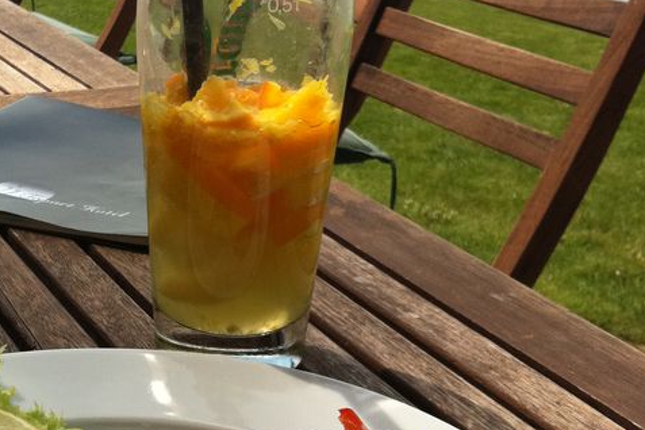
- Depth check: is the second glass with orange drink at (242, 108) in front of the gray menu folder from the camera's point of view? (Y/N)
- Y.
- is the camera less than 100 centimetres away from the orange fruit drink at (237, 200)
(Y/N)
- Y.
- Are the camera and pixel (622, 34) less than 220 centimetres apart? (Y/N)
- Y.
- How far is pixel (640, 418) from where the picture was taken? Roughly is fine. Answer in a sentence.
- The camera sees pixel (640, 418) at a depth of 61 centimetres.
- Estimate the distance between the camera and pixel (260, 4). Roughly is fine. Answer in a sentence.
- The depth of pixel (260, 4) is 61 centimetres.
- what is distance of pixel (618, 399) to the camera
Roughly is fine. Answer in a sentence.
- Measured from the camera, pixel (618, 399) is 62 centimetres away.
- Estimate the real-world distance between the orange fruit drink at (237, 200) and the second glass with orange drink at (242, 108). Roughly is fine. Answer in a sentence.
- From the orange fruit drink at (237, 200) to the second glass with orange drink at (242, 108) it is 3 centimetres.
